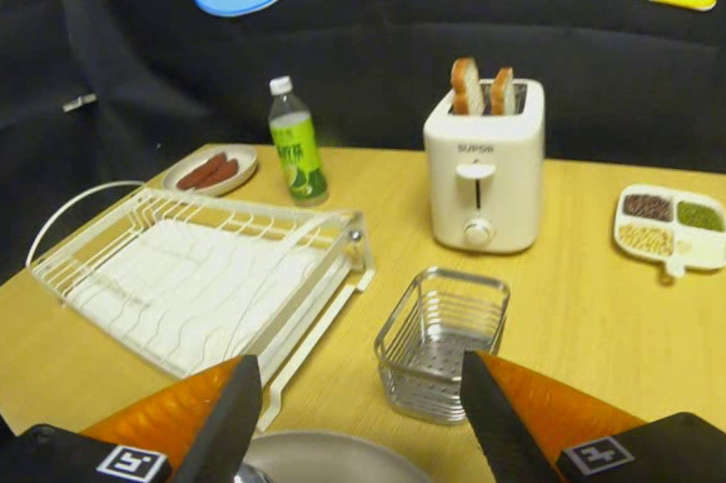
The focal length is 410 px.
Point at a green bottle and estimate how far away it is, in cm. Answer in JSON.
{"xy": [287, 114], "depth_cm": 54.8}
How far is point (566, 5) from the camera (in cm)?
53.7
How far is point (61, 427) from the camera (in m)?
0.282
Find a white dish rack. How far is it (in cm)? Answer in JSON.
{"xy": [209, 277], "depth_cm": 48.7}
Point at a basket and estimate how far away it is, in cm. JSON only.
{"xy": [448, 314], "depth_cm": 33.9}
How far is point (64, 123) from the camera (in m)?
0.947
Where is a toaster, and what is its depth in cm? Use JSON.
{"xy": [482, 149], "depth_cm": 37.8}
